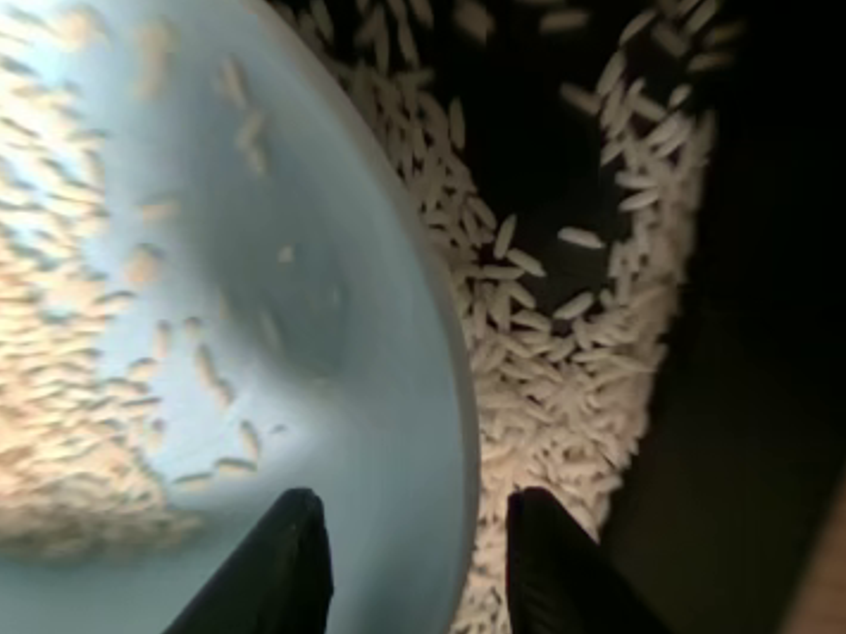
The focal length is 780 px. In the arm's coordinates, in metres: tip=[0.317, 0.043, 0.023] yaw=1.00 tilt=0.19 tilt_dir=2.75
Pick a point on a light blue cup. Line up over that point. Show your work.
Light blue cup: pixel (8, 110)
Where the gripper would land: (417, 406)
Error right in the picture ≈ -0.061 m
Error up in the picture ≈ 0.047 m
Picture right, in the arm's axes = (cos(yaw), sin(yaw)) = (cos(1.00), sin(1.00)) = (0.540, 0.841)
Picture up, in the arm's axes = (-sin(yaw), cos(yaw)) = (-0.841, 0.540)
Move = error right × picture right + error up × picture up = -0.061 × (0.540, 0.841) + 0.047 × (-0.841, 0.540) = (-0.072, -0.026) m
New position = tip + move = (0.317, 0.043) + (-0.072, -0.026) = (0.245, 0.017) m
Distance to move = √((-0.072)² + (-0.026)²) = 0.077 m
Lined up already (within 0.02 m)? 0.077 ≥ 0.02, so no
